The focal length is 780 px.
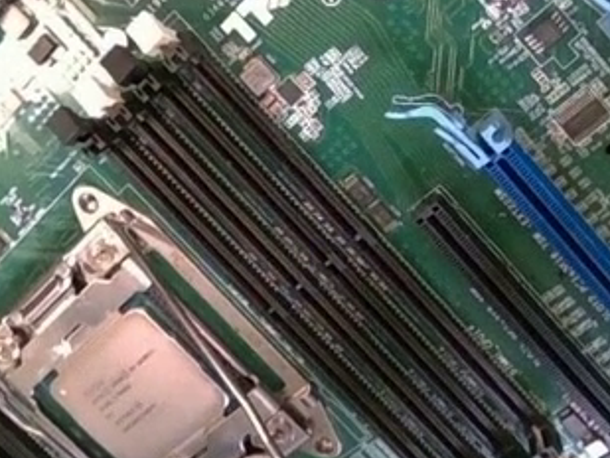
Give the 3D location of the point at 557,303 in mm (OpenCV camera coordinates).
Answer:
(64, 19, 200)

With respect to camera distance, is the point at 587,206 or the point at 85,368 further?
the point at 85,368

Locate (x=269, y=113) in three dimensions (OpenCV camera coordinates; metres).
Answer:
(-0.009, -0.028, 0.196)

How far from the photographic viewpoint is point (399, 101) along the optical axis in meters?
0.19

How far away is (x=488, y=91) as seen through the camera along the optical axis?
0.616ft

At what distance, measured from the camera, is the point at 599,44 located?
0.595 ft

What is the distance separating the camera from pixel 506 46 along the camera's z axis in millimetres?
184

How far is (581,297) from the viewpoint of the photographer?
0.653ft

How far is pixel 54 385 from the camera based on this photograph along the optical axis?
22.1cm

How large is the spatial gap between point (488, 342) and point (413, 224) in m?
0.04

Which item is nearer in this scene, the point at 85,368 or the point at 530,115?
the point at 530,115

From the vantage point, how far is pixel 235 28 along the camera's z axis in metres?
0.19

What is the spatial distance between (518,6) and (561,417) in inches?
4.17

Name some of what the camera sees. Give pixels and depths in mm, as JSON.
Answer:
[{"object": "cpu", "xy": [127, 385], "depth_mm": 216}, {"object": "green motherboard", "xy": [285, 52], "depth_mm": 191}]

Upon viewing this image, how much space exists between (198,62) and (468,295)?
90mm

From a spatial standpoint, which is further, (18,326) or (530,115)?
(18,326)

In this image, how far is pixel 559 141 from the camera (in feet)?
0.62
